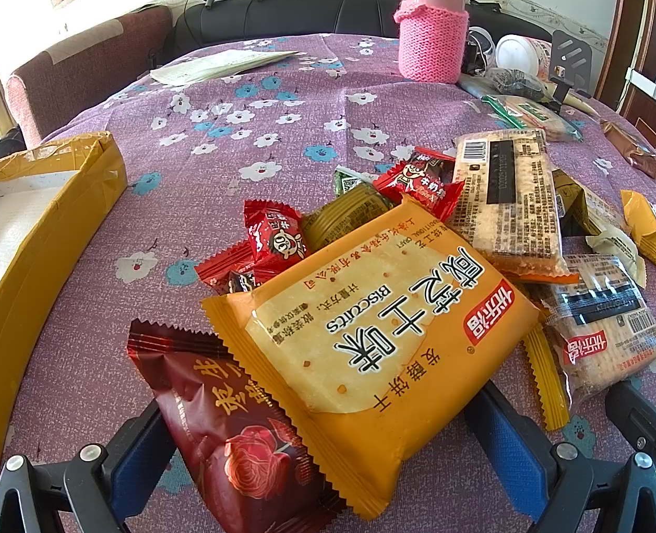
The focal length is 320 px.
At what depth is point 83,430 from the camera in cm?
9.1

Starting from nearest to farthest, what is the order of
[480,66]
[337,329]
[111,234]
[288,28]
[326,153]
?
[337,329], [111,234], [326,153], [480,66], [288,28]

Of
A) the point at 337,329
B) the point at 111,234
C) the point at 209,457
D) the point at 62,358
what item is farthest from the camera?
the point at 111,234

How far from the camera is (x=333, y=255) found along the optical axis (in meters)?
0.104

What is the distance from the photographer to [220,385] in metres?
0.074

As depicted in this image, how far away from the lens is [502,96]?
27.7 cm

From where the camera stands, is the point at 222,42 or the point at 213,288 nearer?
the point at 213,288

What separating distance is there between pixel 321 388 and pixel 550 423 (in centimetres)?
9.3

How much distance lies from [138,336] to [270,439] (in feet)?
0.148

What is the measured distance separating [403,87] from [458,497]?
320 millimetres

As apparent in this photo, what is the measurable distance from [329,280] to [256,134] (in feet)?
0.582

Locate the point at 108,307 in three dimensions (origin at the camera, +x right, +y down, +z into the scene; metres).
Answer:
(-0.108, 0.018, 0.131)

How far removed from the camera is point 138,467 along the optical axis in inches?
2.54

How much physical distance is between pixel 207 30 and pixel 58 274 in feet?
4.947

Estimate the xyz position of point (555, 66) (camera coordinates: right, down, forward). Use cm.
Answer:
(26.3, -24.2, 25.1)

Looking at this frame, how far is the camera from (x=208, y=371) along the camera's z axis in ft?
0.249

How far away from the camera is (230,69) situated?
0.335 meters

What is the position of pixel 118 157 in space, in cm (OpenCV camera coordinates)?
(-14.3, -7.7, 17.8)

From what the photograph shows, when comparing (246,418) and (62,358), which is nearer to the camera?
(246,418)

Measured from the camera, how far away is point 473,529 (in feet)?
0.239

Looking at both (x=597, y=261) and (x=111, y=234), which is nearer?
(x=597, y=261)

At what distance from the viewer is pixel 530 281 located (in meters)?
0.109

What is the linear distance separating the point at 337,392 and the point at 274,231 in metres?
0.067
